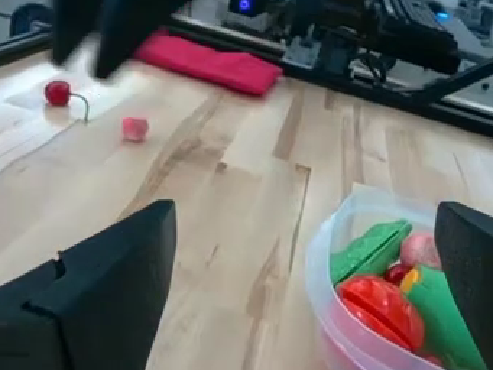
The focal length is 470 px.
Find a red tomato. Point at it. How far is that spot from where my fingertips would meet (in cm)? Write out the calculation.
Where the fingertips would meet: at (309, 221), depth ≈ 11.0 cm
Red tomato: at (375, 301), depth ≈ 26.3 cm
Forward = object depth − fingertip depth = 26.3 − 11.0 = 15.3 cm
Right of the fingertips ≈ 5.2 cm
Down from the fingertips ≈ 7.2 cm
Total distance = √(forward² + right² + down²) = √(15.3² + 5.2² + 7.2²) = 17.7 cm
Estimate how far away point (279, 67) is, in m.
0.81
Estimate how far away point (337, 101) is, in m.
0.75
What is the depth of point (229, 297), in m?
0.31
